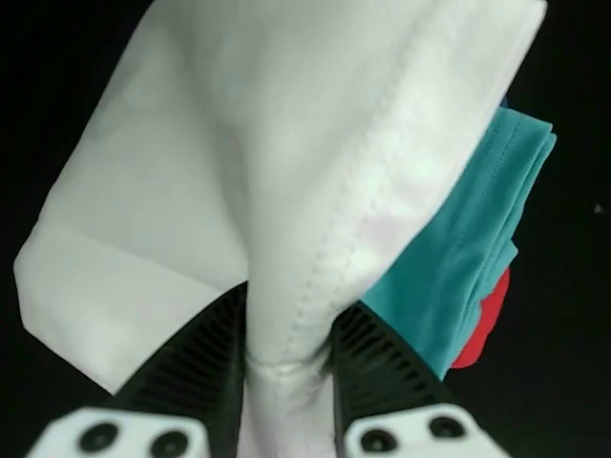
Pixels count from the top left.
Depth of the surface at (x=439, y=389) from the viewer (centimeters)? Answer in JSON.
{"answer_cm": 8.8}

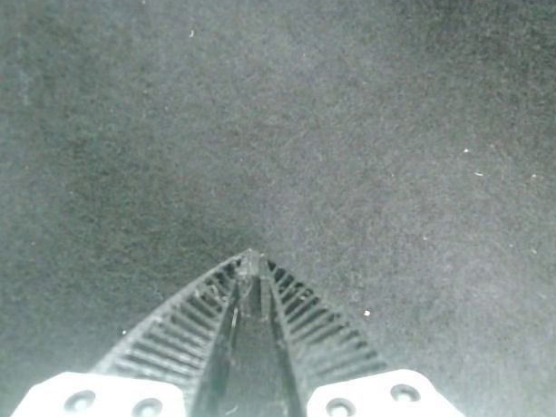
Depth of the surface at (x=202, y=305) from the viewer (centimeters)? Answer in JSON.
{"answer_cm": 10.5}

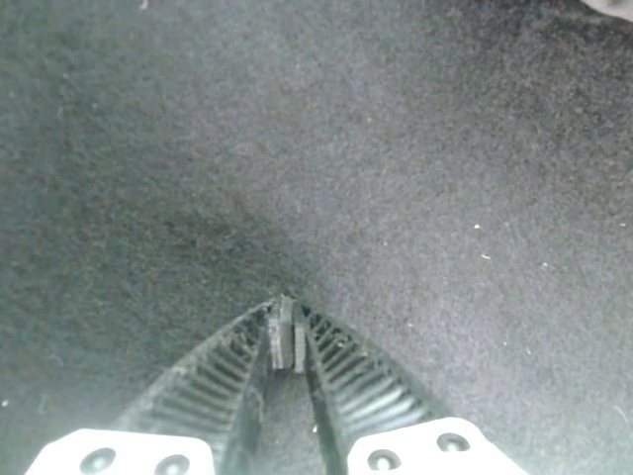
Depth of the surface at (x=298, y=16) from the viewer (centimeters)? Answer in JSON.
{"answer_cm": 16.7}

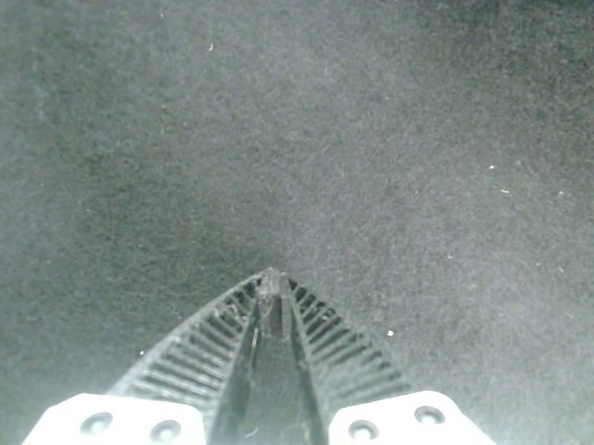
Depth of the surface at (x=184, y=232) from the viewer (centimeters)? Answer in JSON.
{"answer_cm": 16.8}

